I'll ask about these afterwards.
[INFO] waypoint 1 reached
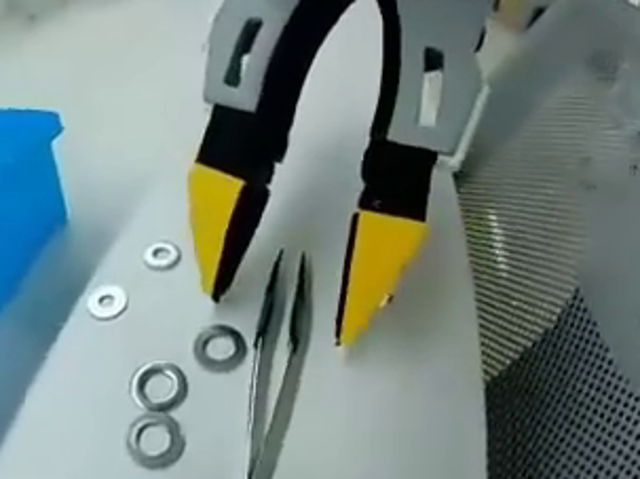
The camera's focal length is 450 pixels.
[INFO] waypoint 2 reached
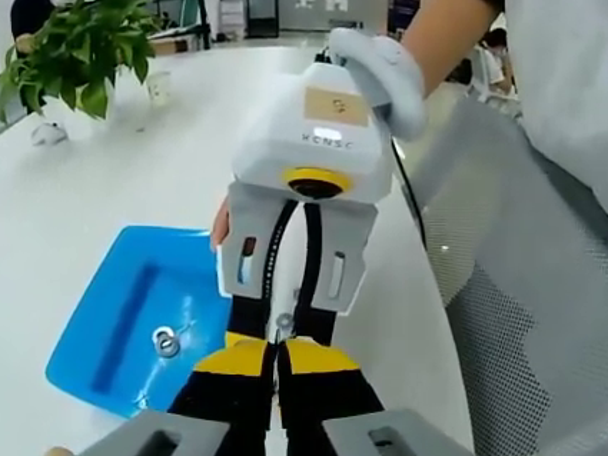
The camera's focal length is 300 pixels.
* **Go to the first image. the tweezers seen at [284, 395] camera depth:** 14.4 centimeters.
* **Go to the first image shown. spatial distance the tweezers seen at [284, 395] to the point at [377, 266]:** 5.4 centimeters.
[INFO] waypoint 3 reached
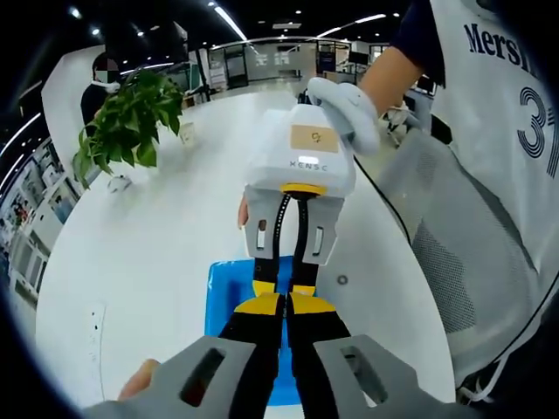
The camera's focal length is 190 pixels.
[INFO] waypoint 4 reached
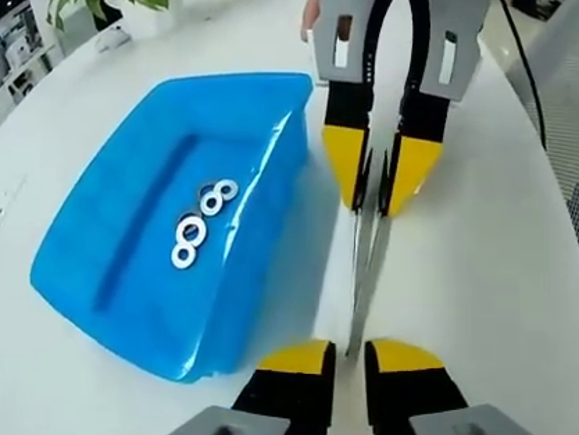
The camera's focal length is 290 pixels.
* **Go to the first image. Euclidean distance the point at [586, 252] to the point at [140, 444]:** 22.6 centimeters.
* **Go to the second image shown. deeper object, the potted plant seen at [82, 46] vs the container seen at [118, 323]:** The potted plant.
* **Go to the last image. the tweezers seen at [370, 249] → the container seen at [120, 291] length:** 15.0 centimeters.
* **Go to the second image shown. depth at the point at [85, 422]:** 15.1 centimeters.
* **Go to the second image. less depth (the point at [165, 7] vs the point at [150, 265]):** The point at [150, 265].
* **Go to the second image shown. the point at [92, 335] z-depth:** 18.6 centimeters.
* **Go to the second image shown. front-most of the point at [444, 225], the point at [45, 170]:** The point at [444, 225].
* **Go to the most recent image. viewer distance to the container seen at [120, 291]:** 15.4 centimeters.
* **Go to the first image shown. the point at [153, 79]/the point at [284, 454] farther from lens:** The point at [153, 79].
